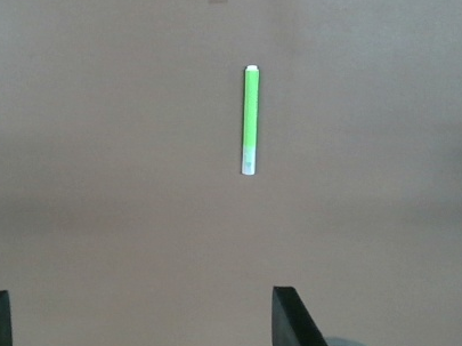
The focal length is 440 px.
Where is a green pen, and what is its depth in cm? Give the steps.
Location: (252, 72)
Opposite edges: (249, 175), (252, 65)
Span in the image = √((252 − 249)² + (175 − 65)²) = 110 px
Real span ≈ 13.4 cm
Depth = focal length × real span ÷ span in the image = 440 × 13.4 ÷ 110 = 53.6 cm
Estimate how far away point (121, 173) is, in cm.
55.2
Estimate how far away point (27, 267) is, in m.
0.570
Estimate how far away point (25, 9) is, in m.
0.527
